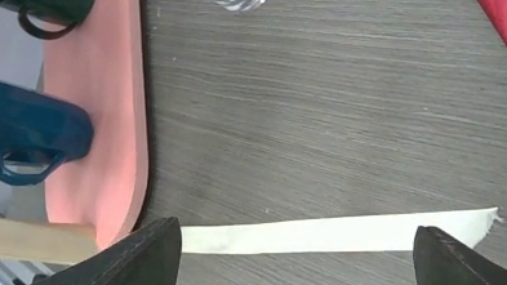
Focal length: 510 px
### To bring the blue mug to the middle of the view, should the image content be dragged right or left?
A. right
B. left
A.

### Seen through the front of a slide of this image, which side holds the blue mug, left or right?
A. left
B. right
A.

